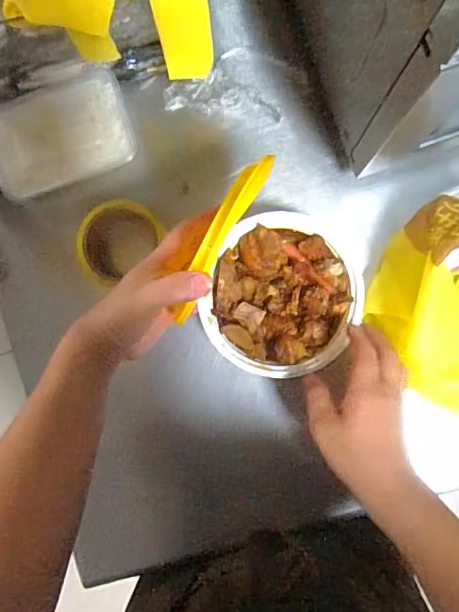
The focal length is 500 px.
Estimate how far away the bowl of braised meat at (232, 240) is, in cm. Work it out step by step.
Edges: (197, 302), (364, 302)
Actual span ≈ 18.5 cm
Apparent span = 364 - 197 = 167 px
Distance = focal length · actual span / apparent span = 500 · 18.5 / 167 = 55.4 cm
